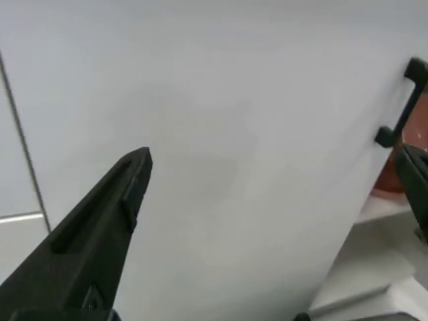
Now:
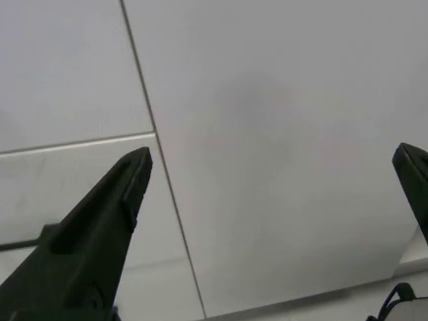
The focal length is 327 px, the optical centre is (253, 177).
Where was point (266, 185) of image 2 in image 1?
[178, 259]
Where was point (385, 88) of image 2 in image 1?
[301, 166]
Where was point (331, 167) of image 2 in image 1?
[247, 237]
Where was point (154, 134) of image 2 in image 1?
[41, 214]
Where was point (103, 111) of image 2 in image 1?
out of view
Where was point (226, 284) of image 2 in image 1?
out of view
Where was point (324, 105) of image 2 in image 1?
[243, 181]
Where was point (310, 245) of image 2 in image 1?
[223, 311]
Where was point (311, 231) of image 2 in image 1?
[224, 298]
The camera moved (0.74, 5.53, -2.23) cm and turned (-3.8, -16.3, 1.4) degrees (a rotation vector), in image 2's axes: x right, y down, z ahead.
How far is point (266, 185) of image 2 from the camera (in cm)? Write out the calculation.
In image 1: (178, 259)
Lens distortion: small
Corrected for the turn = (178, 259) rotated by (3.8, 16.3, -1.4) degrees = (274, 235)
Parallax in y = 235 - 185 = 50 px
Pixels from centre = 235 - 177 = 58 px
Depth = (focal length × move down - pixels from centre × move ahead) / parallax = (327 × 5.53 - 58 × (-2.23)) / 50 = (1808.31 - (-129.34)) / 50 = 1937.65 / 50 = 38.8 cm
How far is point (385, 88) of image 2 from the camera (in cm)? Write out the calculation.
In image 1: (301, 166)
Lens distortion: small
Corrected for the turn = (301, 166) rotated by (3.8, 16.3, -1.4) degrees = (403, 140)
Parallax in y = 140 - 88 = 52 px
Pixels from centre = 140 - 177 = -37 px
Depth = (focal length × move down - pixels from centre × move ahead) / parallax = (327 × 5.53 - (-37) × (-2.23)) / 52 = (1808.31 - 82.51) / 52 = 1725.8 / 52 = 33.2 cm
